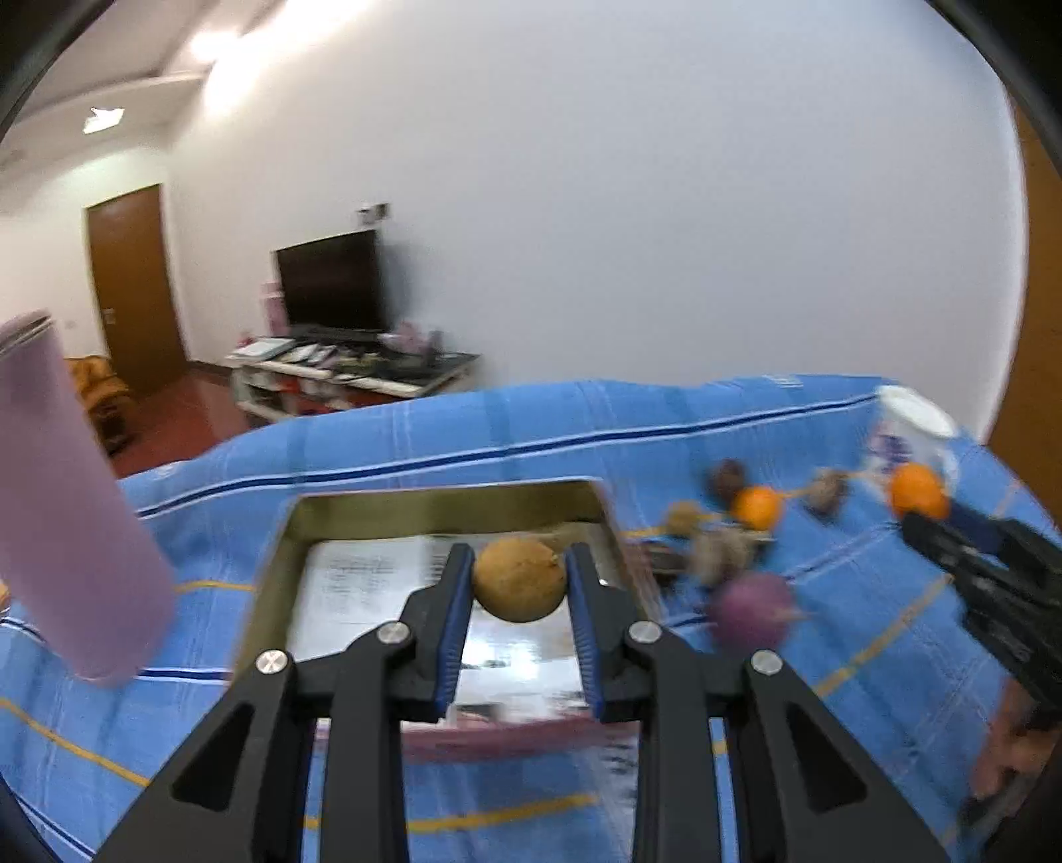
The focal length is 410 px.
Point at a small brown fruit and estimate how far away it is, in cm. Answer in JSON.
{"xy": [518, 576], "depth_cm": 10.4}
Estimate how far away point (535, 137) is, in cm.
104.1
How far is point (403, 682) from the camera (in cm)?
6.7
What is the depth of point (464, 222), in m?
1.31
